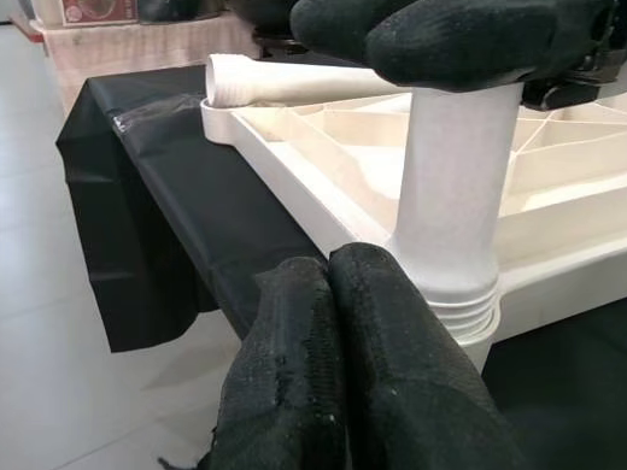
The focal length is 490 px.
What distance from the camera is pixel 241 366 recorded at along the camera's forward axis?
0.067 metres

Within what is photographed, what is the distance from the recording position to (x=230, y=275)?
11.58 inches

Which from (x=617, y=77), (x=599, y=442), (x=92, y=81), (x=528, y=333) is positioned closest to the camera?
(x=617, y=77)

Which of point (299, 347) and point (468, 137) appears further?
point (468, 137)

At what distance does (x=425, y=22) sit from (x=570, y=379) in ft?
0.601

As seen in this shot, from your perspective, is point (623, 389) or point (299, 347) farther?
point (623, 389)

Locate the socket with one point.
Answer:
[457,297]

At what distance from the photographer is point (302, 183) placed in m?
0.326

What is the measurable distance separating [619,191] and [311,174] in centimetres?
18.2

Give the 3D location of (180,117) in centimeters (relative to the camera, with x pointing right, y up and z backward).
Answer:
(-14.6, 13.0, -53.3)

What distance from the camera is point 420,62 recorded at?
0.126 meters

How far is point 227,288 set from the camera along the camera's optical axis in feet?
0.931

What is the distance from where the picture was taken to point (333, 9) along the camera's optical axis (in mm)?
167

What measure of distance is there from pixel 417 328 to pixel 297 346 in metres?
0.017

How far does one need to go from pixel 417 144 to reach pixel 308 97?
322 millimetres

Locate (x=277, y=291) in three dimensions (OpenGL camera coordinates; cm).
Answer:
(-0.6, -0.9, -8.2)

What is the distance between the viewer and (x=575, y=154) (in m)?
0.335

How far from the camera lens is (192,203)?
0.379 m
